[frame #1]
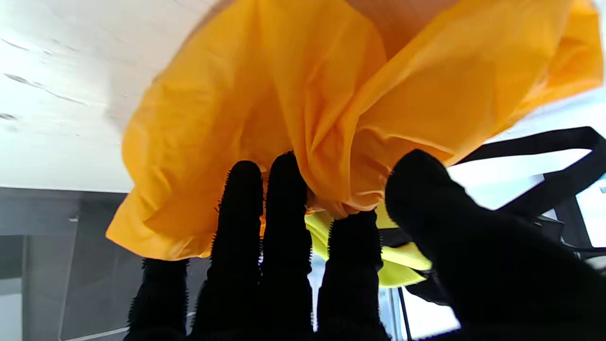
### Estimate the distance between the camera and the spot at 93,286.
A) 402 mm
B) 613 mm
A) 402 mm

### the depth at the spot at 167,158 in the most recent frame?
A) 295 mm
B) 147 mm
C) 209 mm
B) 147 mm

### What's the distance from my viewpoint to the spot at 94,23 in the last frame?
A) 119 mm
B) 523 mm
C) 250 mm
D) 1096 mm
A) 119 mm

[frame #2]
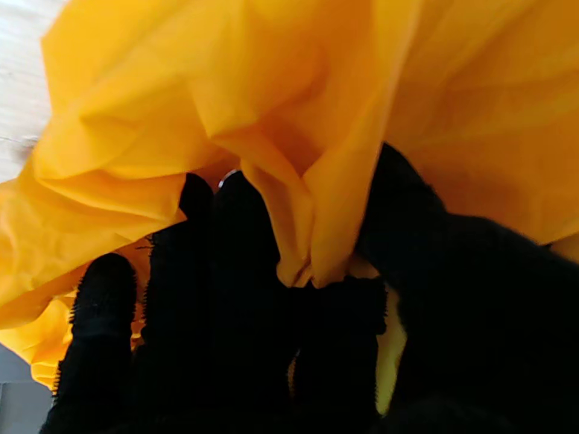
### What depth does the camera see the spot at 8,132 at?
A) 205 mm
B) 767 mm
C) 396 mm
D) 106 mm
D) 106 mm

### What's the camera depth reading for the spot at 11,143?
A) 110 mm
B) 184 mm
A) 110 mm

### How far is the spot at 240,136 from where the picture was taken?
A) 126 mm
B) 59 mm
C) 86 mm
C) 86 mm

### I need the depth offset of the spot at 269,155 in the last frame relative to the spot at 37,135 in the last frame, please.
-23 mm

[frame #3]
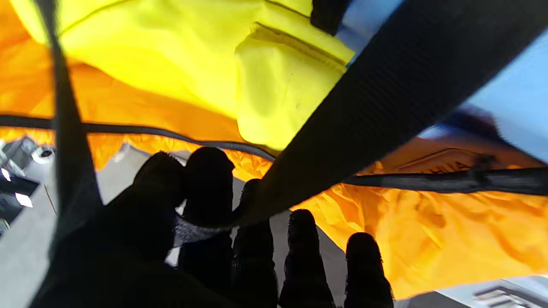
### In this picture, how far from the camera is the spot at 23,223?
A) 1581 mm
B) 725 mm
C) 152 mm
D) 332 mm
B) 725 mm

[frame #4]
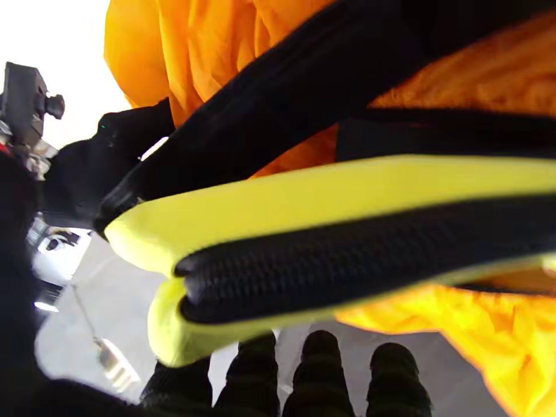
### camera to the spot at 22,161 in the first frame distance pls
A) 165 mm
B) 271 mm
B) 271 mm

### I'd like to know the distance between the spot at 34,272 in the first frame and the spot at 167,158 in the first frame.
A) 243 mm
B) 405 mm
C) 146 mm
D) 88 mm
B) 405 mm

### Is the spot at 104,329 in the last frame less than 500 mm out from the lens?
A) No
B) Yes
A) No

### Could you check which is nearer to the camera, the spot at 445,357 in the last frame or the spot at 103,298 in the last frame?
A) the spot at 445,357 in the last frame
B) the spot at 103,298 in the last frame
A) the spot at 445,357 in the last frame

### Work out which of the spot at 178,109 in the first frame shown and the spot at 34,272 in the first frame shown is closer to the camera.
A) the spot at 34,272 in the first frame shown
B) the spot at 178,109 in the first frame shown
B) the spot at 178,109 in the first frame shown

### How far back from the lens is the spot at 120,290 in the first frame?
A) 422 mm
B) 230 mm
A) 422 mm

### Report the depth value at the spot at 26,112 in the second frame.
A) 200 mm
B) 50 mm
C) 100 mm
C) 100 mm

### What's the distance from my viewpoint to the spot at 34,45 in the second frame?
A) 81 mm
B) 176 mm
A) 81 mm

